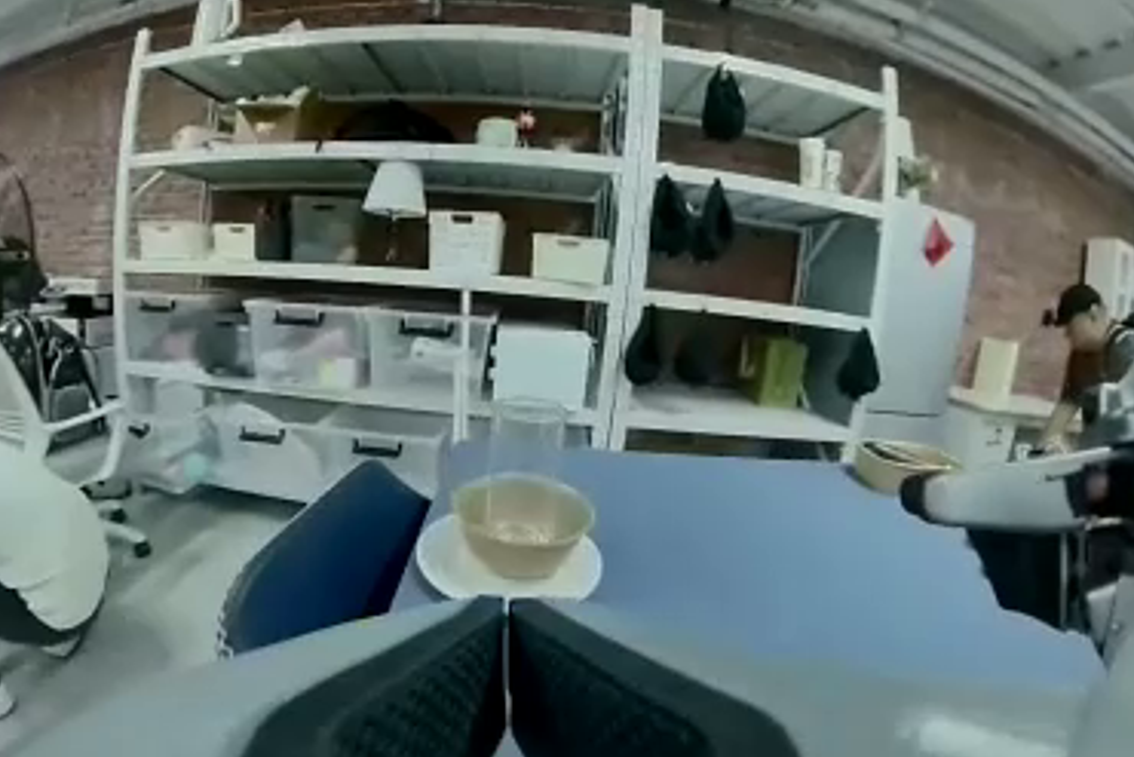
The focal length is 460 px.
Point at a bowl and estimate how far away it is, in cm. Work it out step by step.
Pixel: (519, 522)
Edges: (524, 476), (524, 577)
Apparent size = 577 − 476 = 101 px
Physical size ≈ 8.1 cm
Depth = focal length × physical size ÷ apparent size = 460 × 8.1 ÷ 101 = 36.9 cm
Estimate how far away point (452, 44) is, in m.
1.447
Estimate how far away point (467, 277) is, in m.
1.554
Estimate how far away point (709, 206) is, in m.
1.386
